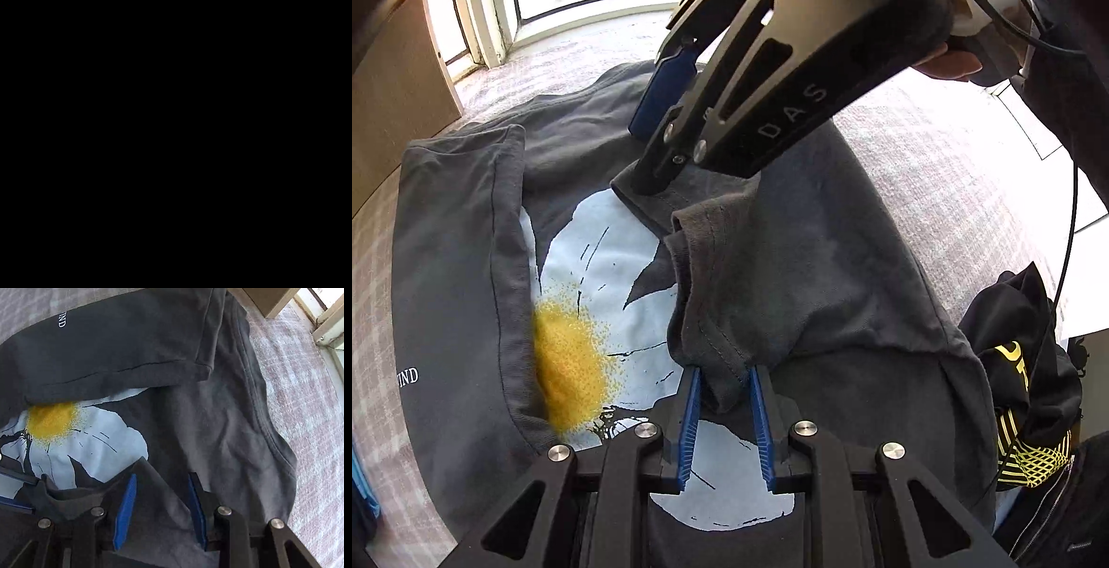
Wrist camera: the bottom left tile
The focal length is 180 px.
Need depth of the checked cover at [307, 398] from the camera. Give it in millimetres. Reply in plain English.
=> Somewhere near 160mm.
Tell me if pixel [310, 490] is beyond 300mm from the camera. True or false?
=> false
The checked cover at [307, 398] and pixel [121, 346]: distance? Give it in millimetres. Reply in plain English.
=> My estimate is 198mm.
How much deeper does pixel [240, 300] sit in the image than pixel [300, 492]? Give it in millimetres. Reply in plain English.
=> Around 32mm deeper.
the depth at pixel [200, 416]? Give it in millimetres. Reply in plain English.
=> About 143mm.
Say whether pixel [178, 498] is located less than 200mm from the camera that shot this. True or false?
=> true
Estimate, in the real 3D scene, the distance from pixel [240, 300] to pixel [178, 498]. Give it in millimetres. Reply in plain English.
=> My estimate is 234mm.
